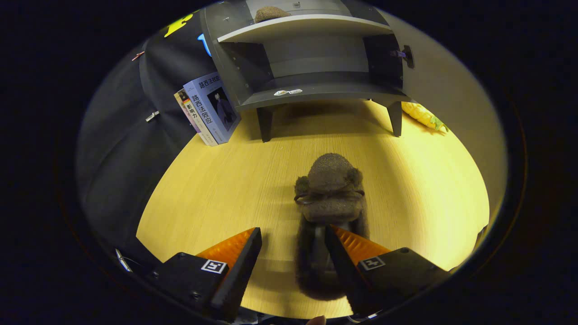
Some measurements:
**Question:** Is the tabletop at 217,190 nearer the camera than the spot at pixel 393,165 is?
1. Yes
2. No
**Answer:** 2

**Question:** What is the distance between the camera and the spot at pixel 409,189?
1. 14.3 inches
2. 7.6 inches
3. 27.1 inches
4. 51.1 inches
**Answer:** 2

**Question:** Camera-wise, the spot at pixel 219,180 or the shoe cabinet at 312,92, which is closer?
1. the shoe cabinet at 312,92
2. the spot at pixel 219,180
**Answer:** 1

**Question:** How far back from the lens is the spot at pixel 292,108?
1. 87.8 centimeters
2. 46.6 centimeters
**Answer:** 2

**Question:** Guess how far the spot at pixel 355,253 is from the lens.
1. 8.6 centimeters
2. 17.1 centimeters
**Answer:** 1

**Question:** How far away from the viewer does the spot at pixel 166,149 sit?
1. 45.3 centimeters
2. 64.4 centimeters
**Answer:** 2

